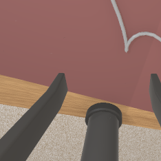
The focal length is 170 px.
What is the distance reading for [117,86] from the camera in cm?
38.1

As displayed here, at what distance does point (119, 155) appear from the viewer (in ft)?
5.84

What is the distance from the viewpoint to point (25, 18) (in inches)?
12.78

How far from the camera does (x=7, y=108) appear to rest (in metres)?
1.60

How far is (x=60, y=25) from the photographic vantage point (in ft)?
1.04
